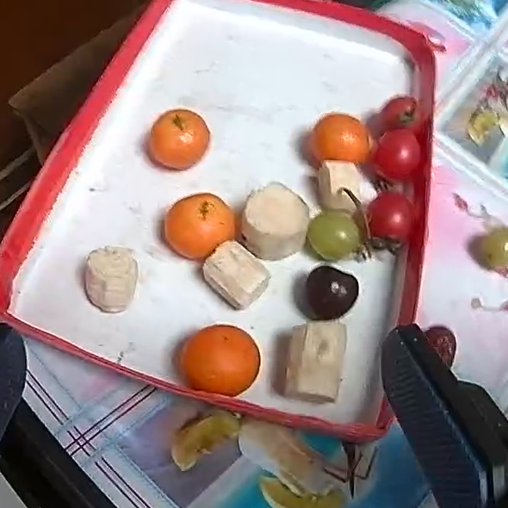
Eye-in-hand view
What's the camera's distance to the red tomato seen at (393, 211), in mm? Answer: 267 millimeters or so.
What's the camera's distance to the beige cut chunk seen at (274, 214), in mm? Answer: 262 millimeters or so.
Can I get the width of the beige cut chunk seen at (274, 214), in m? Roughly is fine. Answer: My estimate is 0.03 meters.
